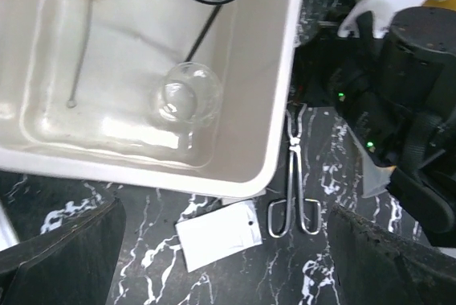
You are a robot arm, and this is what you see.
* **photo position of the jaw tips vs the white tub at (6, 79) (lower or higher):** Lower.
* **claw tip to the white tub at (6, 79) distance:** 0.199 m.
